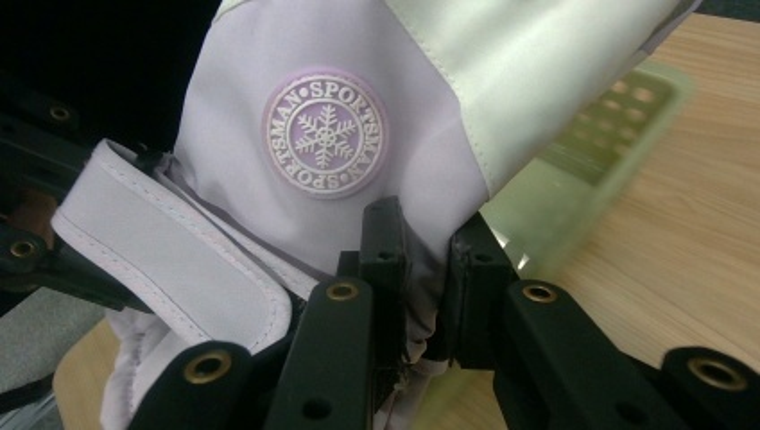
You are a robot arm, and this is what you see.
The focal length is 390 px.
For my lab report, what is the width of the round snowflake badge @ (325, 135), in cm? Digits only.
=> 2.7
